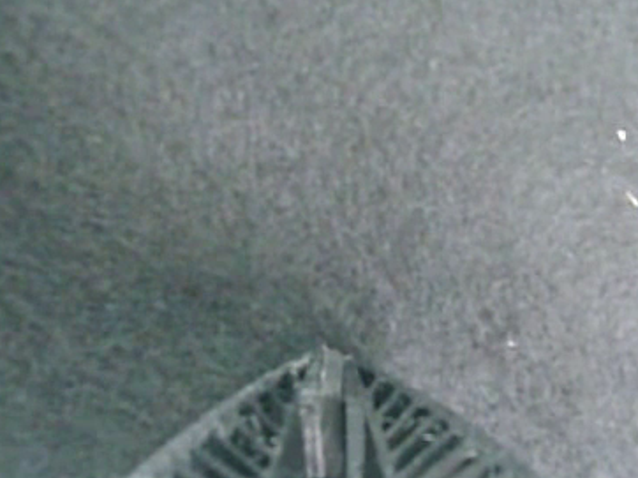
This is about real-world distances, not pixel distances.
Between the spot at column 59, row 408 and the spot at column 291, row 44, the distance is 0.07 m.
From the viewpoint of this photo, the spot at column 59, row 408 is 0.13 m away.
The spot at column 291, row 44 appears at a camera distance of 0.14 m.
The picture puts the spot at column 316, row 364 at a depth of 0.13 m.
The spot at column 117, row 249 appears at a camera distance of 0.13 m.
